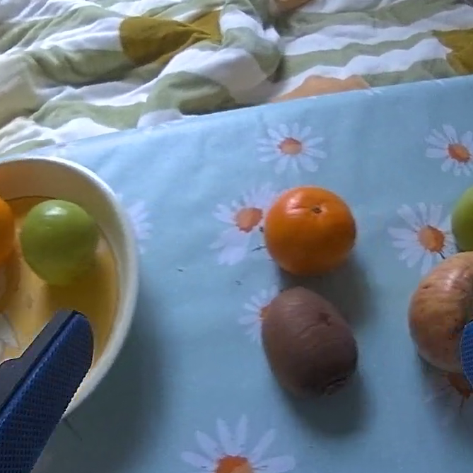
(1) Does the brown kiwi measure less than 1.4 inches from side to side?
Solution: No.
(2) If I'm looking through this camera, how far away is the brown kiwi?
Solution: 8.7 inches.
